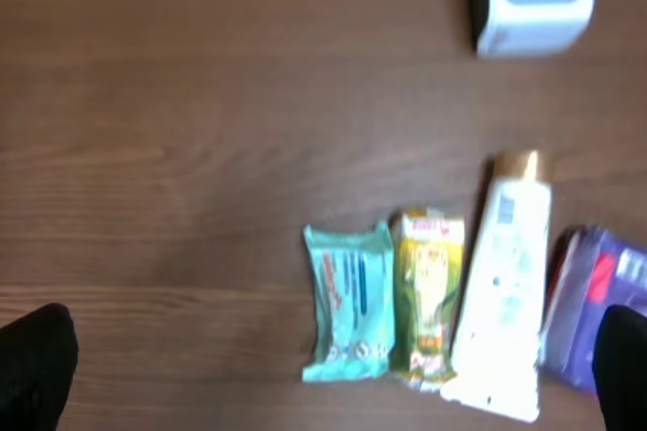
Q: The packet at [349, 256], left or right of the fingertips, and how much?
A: right 0.8 in
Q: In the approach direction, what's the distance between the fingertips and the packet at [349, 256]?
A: 10.2 in
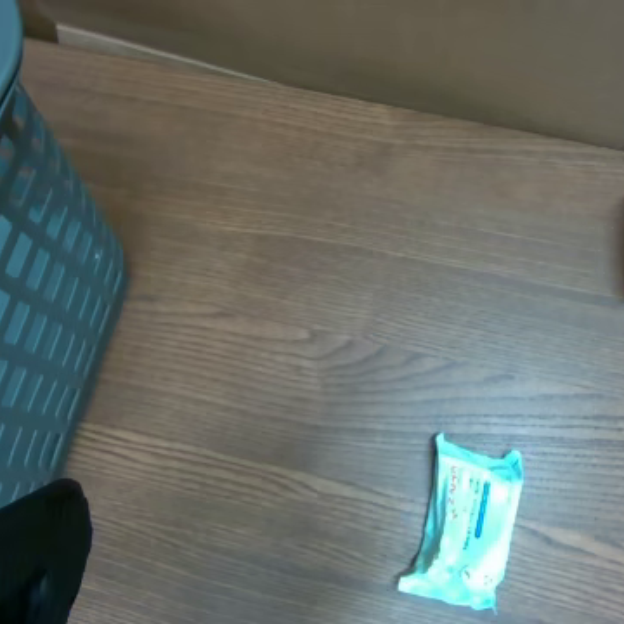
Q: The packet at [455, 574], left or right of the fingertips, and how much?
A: right 2.4 in
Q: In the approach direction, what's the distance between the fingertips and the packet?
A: 9.0 in
